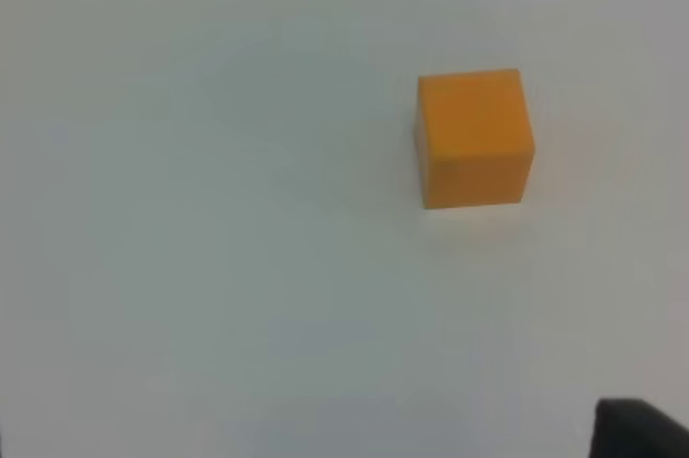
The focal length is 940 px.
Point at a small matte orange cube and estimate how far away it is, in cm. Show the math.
Location: (475, 129)
Edges: (469, 74), (480, 204)
Size in pixels = √((480 - 469)² + (204 - 74)²) = 130 px
Physical size ≈ 5.3 cm
Depth = focal length · physical size / size in pixels = 940 · 5.3 / 130 = 38.3 cm
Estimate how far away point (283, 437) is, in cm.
35.3
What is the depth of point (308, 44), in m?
0.446
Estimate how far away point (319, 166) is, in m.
0.411
